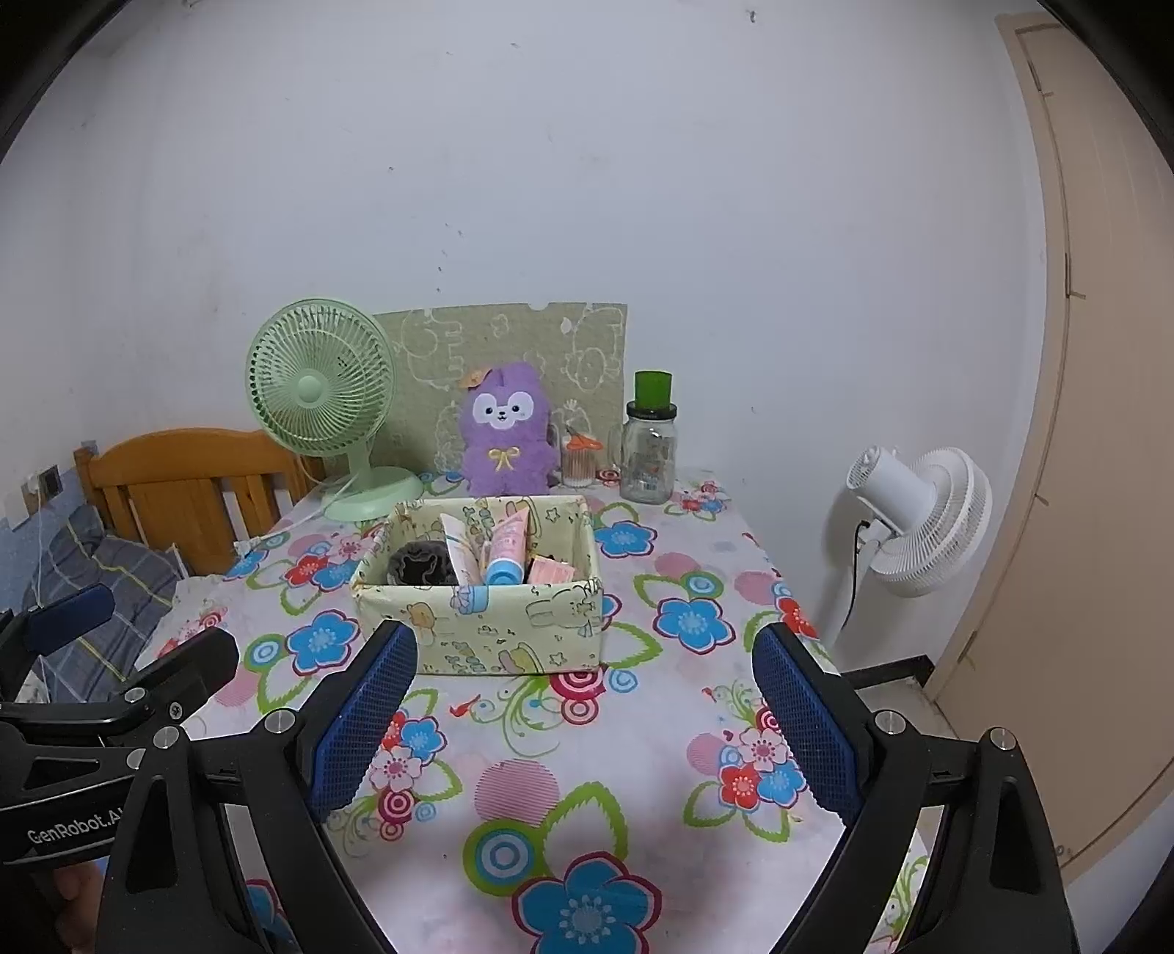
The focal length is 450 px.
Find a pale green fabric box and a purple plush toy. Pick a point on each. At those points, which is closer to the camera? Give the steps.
Pale green fabric box: pixel (548, 627), depth ≈ 33.7 cm
Purple plush toy: pixel (511, 459), depth ≈ 63.6 cm
Compare the depths: 33.7 < 63.6
Closer: pale green fabric box
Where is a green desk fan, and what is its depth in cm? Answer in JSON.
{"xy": [320, 359], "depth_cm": 47.1}
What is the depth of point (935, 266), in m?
0.609
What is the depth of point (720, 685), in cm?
35.3
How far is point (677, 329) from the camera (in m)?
0.690
